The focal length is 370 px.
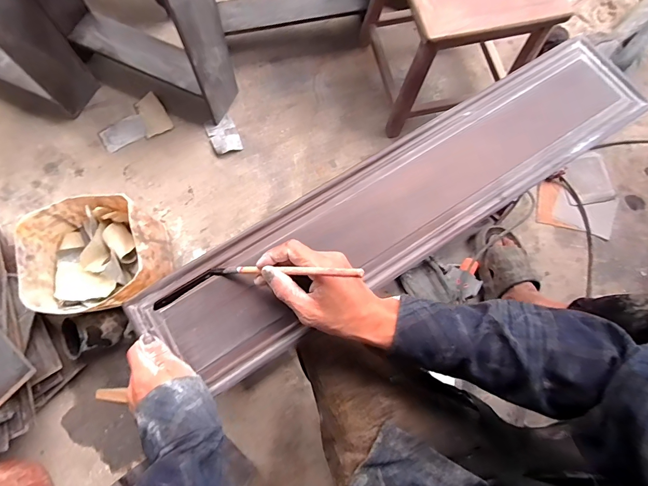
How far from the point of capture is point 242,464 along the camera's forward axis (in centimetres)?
67.3

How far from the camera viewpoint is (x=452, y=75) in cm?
104.0

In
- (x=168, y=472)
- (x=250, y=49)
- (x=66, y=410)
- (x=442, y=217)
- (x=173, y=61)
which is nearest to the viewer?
(x=168, y=472)

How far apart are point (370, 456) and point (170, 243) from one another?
585 mm

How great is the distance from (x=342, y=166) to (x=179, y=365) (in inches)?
24.09

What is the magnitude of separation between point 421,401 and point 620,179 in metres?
0.825

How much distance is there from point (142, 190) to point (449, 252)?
729 millimetres

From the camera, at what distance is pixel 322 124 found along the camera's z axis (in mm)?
914

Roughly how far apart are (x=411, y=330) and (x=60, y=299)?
0.685 metres

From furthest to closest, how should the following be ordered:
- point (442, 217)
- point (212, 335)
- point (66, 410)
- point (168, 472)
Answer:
point (66, 410), point (442, 217), point (212, 335), point (168, 472)

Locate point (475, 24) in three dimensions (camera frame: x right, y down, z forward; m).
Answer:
(0.270, -0.391, 0.654)

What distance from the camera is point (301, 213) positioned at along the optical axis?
46.6 cm

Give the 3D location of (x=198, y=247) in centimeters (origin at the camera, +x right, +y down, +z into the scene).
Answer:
(-28.8, 0.9, 82.7)

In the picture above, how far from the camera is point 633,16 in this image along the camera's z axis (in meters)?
0.936

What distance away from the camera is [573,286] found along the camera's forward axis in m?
0.846

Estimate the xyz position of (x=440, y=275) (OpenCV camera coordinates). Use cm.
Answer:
(24.8, 6.8, 79.8)

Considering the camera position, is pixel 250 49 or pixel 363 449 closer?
pixel 363 449

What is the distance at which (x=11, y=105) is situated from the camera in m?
0.881

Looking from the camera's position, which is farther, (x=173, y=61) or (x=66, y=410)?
(x=173, y=61)

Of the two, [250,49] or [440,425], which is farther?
[250,49]

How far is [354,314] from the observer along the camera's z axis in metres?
0.369

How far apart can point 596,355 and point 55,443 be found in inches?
35.50

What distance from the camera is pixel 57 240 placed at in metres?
0.733
